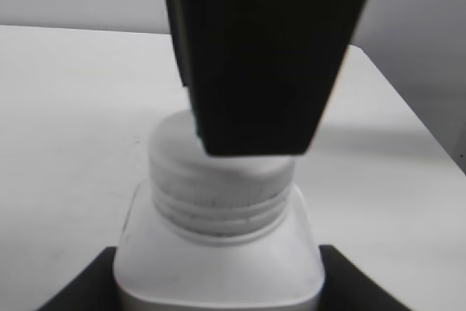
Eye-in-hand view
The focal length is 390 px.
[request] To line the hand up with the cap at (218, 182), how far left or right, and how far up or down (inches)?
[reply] Left 0.0 inches and up 1.6 inches.
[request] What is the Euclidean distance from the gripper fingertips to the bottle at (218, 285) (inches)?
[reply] About 1.1 inches.
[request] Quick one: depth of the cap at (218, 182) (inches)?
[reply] About 3.4 inches.
